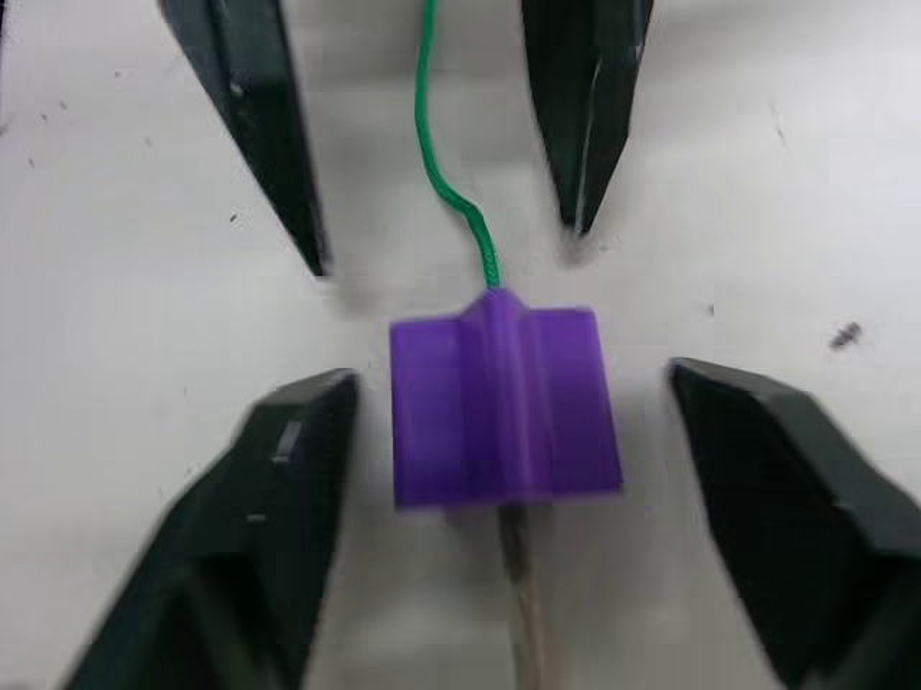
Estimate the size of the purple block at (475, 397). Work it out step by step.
True size: about 3.5 cm
Edges: (393, 401), (605, 393)
Size in pixels = sqrt((605 - 393)^2 + (401 - 393)^2) = 212 px
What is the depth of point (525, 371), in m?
0.086
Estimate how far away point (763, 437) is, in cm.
7.2
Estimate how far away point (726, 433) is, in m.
0.082
